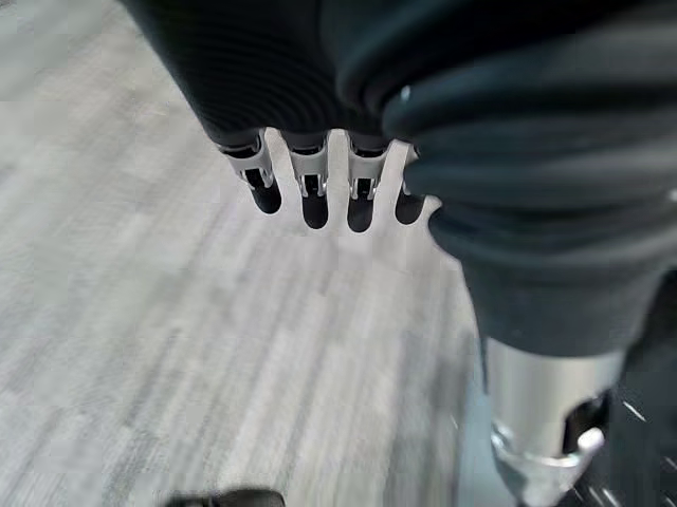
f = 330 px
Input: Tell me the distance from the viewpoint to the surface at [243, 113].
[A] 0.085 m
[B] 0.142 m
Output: [A] 0.085 m
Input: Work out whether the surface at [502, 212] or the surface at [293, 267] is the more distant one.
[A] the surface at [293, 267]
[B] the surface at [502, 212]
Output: [A] the surface at [293, 267]
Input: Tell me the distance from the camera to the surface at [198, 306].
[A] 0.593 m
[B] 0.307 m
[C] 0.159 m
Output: [A] 0.593 m
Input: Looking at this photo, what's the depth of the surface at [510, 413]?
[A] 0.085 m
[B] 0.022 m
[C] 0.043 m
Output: [A] 0.085 m
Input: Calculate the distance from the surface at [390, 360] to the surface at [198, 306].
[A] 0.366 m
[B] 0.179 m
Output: [A] 0.366 m
